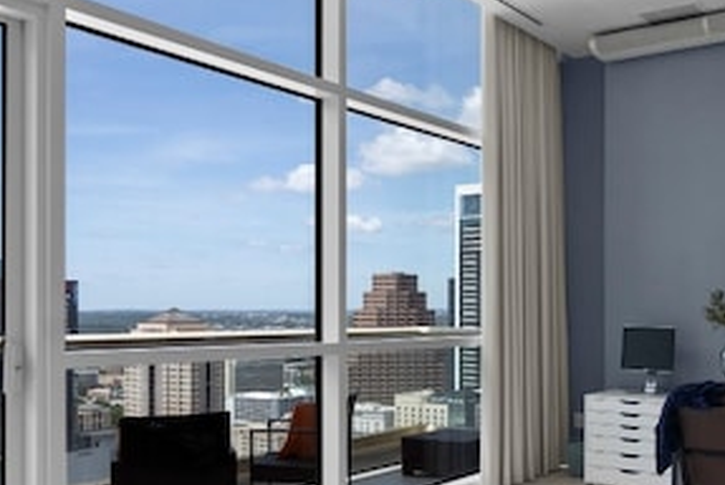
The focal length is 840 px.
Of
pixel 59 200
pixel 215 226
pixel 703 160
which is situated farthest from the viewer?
pixel 703 160

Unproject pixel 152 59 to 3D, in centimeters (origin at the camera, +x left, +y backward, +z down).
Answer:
(88, -394, -78)

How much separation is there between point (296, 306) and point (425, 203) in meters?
1.26

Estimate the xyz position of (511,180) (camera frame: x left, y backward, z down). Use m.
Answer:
(-1.00, -5.55, -0.41)

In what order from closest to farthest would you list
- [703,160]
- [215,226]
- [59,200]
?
[59,200] < [215,226] < [703,160]

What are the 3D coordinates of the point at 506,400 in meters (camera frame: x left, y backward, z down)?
(-0.96, -5.43, 1.04)

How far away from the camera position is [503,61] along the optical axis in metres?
5.61

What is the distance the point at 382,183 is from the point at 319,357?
1.13 metres

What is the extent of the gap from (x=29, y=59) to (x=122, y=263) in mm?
854

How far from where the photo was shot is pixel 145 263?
3.81m

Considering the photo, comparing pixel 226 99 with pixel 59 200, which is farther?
pixel 226 99

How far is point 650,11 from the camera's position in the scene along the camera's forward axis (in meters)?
5.28

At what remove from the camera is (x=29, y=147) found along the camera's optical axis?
338 centimetres

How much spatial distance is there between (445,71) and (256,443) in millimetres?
2622

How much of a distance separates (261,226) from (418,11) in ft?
6.15

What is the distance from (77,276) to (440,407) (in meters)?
2.59

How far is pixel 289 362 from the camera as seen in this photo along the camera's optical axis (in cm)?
437

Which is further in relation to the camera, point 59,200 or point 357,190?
point 357,190

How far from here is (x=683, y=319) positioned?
17.6 ft

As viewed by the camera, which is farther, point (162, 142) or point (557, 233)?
point (557, 233)

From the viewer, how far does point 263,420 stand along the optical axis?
4.27 metres

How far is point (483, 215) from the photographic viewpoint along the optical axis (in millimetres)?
5482

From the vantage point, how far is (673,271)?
17.8 feet
